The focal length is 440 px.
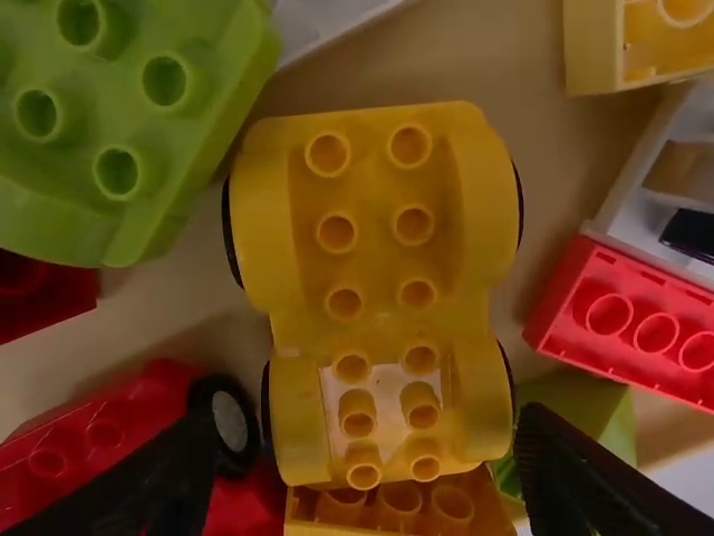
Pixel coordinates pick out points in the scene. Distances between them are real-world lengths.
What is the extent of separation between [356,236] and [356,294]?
1.3 cm

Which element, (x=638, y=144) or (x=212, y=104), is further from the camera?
(x=638, y=144)

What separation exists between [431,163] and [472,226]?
1.6 centimetres

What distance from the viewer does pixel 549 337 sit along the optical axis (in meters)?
0.12

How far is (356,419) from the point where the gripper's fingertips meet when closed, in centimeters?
1.5

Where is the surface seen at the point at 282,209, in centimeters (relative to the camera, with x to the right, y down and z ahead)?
(-1.6, -1.2, 8.4)

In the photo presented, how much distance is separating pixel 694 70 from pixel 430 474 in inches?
4.34

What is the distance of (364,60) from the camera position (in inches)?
4.08

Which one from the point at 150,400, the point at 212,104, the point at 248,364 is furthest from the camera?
the point at 248,364

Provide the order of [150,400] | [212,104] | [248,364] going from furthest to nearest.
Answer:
[248,364]
[150,400]
[212,104]

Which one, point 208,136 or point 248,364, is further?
point 248,364

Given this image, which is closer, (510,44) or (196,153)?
(196,153)

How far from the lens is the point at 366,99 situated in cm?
10.6

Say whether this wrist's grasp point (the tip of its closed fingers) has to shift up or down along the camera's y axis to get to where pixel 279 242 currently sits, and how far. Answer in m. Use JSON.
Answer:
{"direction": "up", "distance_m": 0.040}

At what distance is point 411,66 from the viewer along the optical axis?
10.5cm

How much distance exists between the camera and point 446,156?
0.09m

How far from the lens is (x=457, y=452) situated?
0.366 ft

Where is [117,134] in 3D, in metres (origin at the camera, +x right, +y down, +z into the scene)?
(-0.042, -0.023, 0.073)

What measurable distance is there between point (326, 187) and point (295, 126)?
0.046 feet

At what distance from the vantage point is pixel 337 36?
0.298 ft

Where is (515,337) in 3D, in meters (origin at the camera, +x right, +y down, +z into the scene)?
(0.045, 0.020, 0.130)

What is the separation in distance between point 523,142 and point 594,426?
78 millimetres

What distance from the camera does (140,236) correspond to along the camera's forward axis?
78mm

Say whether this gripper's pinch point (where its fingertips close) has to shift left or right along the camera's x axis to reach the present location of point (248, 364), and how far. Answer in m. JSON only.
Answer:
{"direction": "left", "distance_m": 0.035}

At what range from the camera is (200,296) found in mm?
119

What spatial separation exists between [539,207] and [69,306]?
12.3cm

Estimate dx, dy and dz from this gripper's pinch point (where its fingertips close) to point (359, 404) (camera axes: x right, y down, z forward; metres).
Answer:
(-0.002, -0.002, 0.011)
